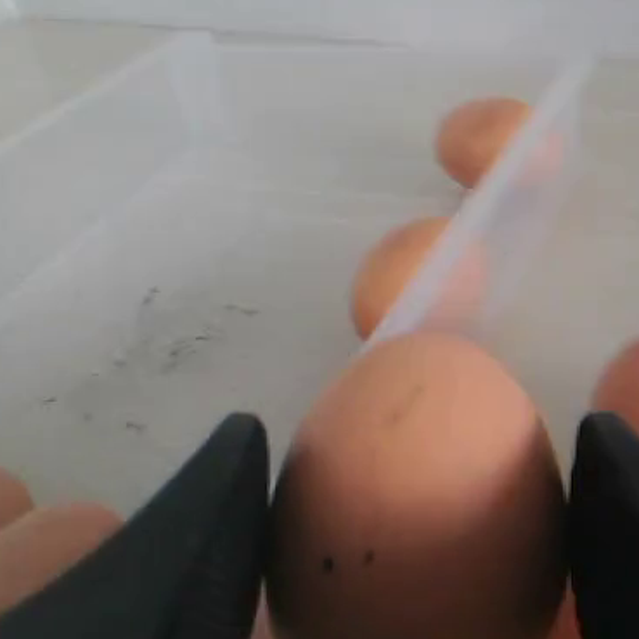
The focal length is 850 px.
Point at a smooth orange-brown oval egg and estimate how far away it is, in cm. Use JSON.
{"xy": [52, 537], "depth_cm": 21.1}
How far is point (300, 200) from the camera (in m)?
0.43
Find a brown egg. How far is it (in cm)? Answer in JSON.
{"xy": [418, 570], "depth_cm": 9.8}
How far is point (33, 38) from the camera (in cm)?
78.8
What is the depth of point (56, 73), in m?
0.68
